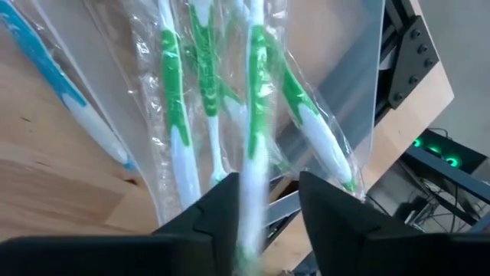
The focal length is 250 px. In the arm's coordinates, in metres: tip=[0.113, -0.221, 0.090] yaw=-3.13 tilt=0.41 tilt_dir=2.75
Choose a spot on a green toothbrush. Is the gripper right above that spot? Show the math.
Green toothbrush: pixel (256, 115)
Going straight down, the gripper lands at: (241, 137)
Error right in the image ≈ 0.002 m
Error up in the image ≈ 0.021 m
Image right, in the arm's axes = (cos(yaw), sin(yaw)) = (cos(-3.13), sin(-3.13)) = (-1.000, -0.012)
Image up, in the arm's axes = (-sin(yaw), cos(yaw)) = (0.012, -1.000)
Move = error right · image right + error up · image up = 0.002 · (-1.000, -0.012) + 0.021 · (0.012, -1.000) = (-0.002, -0.021) m
New position = tip + move = (0.113, -0.221) + (-0.002, -0.021) = (0.111, -0.242) m
Distance to move = √((-0.002)² + (-0.021)²) = 0.021 m
Lined up (within 0.02 m)? 0.021 ≥ 0.02, so no
